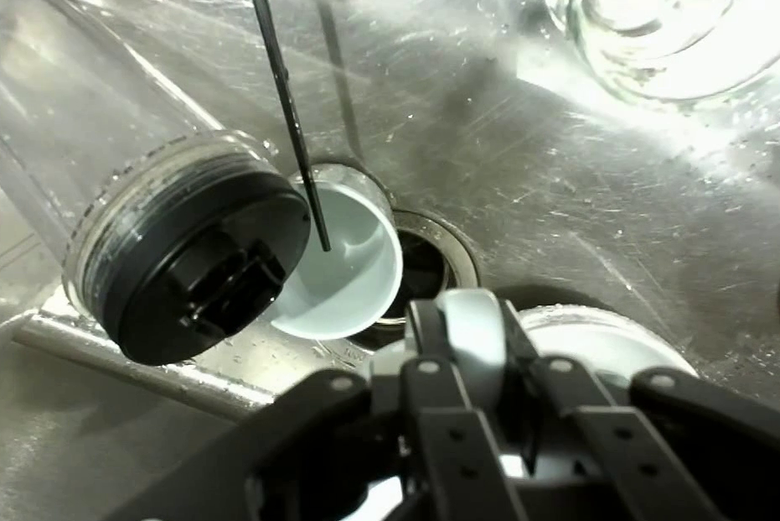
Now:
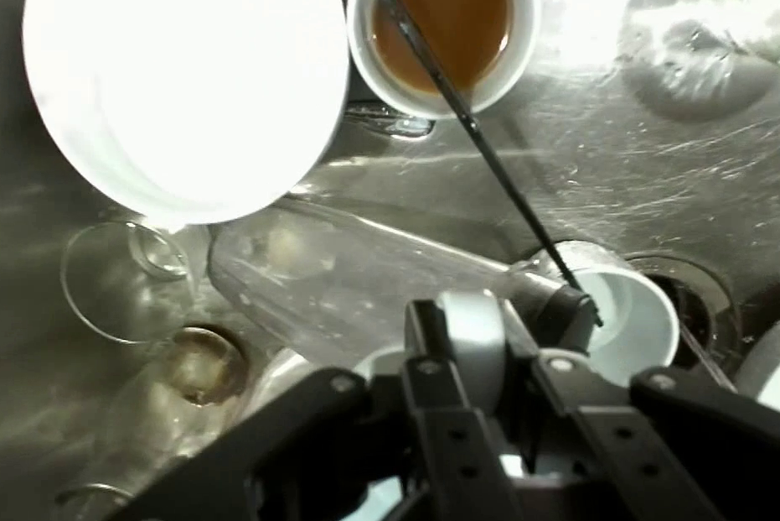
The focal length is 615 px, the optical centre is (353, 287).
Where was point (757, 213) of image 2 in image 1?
[527, 208]
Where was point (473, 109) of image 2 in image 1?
out of view
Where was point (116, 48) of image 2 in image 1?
out of view
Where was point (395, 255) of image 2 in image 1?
[109, 75]
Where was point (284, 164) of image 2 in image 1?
out of view
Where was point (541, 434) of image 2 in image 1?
on the gripper
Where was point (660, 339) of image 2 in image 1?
[382, 288]
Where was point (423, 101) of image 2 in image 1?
out of view
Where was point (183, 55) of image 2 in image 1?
out of view
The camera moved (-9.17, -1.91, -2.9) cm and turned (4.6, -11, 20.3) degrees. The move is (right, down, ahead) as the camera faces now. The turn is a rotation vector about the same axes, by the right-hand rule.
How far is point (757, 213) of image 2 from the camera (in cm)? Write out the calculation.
Match in image 1: (527, 208)
Lens distortion: small
Without the rotation = (527, 208) rotated by (-4.6, 11, -20.3) degrees = (625, 173)
Disparity in x = 625 − 757 = -132 px
Pixels from centre = 625 − 353 = 272 px
Depth = (focal length × move right − pixels from centre × move ahead) ÷ disparity = (615 × (-9.17) − 272 × (-2.9)) ÷ (-132) = (-5639.55 − (-788.8)) ÷ (-132) = -4850.75 ÷ (-132) = 36.7 cm
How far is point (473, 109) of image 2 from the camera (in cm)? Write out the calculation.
Match in image 1: out of view, so can't triangulate
Depth ≈ 30.3 cm
